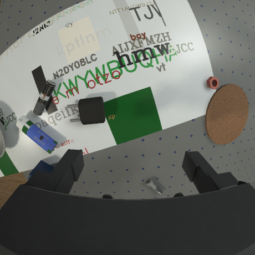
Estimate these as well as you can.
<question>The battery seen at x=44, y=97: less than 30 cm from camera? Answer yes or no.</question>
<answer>yes</answer>
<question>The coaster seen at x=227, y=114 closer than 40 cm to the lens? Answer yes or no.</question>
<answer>yes</answer>
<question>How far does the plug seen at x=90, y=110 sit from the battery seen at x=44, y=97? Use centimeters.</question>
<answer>6.6 cm</answer>
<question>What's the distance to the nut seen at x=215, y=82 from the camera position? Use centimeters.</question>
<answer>16.2 cm</answer>
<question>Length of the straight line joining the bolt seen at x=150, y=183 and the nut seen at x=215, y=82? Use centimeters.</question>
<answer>18.4 cm</answer>
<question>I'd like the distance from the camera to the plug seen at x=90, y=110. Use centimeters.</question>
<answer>15.4 cm</answer>
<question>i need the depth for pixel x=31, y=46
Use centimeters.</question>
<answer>13.6 cm</answer>
